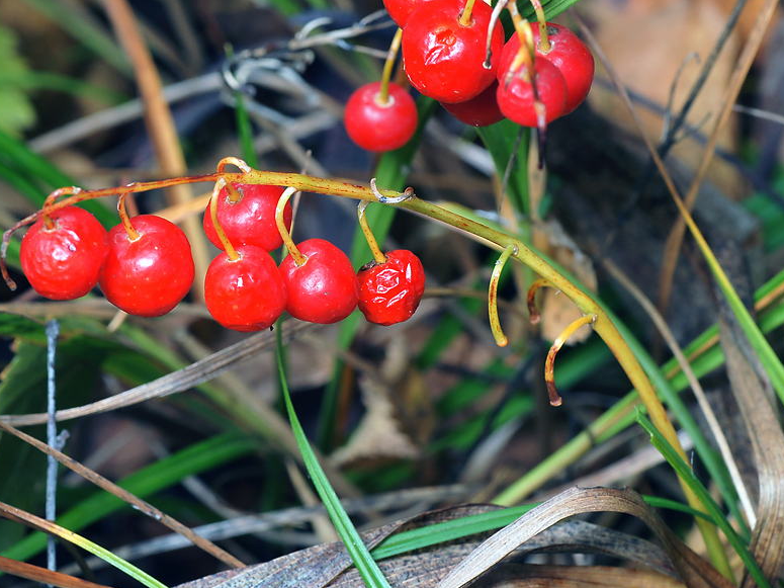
Q: How far is the cluster of red berries near [233, 275] from me, looking through this camera?
A: About 8.1 centimetres
Q: Q: distance between the cluster of red berries near [233, 275] and the spot at [129, 263]?
A: About 1.0 centimetres
Q: please estimate depth for the spot at [36, 246]
A: About 8.1 centimetres
Q: How far away does the spot at [288, 303] sit from the point where this was shot?
A: About 8.5 centimetres
Q: Report the depth value at the spot at [129, 263].
A: About 8.3 centimetres
Q: How far away from the viewer does the spot at [768, 458] sit?
A: About 10.4 centimetres
